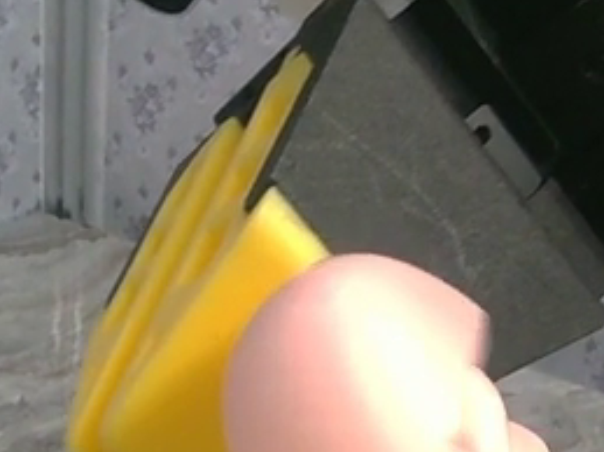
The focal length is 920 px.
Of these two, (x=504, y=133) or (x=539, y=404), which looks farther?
(x=539, y=404)

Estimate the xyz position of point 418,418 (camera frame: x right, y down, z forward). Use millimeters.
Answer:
(9, 15, 70)

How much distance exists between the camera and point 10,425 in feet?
1.817

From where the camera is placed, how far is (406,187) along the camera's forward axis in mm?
118

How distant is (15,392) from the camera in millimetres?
585

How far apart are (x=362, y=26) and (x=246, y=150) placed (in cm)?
2.4

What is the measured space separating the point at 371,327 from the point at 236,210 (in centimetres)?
4.8

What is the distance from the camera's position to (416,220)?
0.118m

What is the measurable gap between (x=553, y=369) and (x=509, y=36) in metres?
0.670

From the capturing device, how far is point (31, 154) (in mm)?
874

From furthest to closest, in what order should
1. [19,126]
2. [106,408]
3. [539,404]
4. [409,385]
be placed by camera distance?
[19,126] → [539,404] → [106,408] → [409,385]

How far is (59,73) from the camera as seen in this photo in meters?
0.862

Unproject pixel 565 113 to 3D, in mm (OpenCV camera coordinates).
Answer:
(39, -17, 131)

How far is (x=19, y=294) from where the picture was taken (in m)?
0.704

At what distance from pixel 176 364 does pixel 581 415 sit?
0.569m

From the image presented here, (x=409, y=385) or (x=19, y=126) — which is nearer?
(x=409, y=385)

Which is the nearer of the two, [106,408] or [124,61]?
[106,408]

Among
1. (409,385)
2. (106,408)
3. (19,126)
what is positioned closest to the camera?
(409,385)

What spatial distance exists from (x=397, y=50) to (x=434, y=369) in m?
0.060

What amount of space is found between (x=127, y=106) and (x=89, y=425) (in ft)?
2.573

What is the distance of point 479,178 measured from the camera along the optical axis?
4.83 inches

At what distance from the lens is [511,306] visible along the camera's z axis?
12.0cm

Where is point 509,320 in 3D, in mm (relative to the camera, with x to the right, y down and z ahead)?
(28, 13, 120)
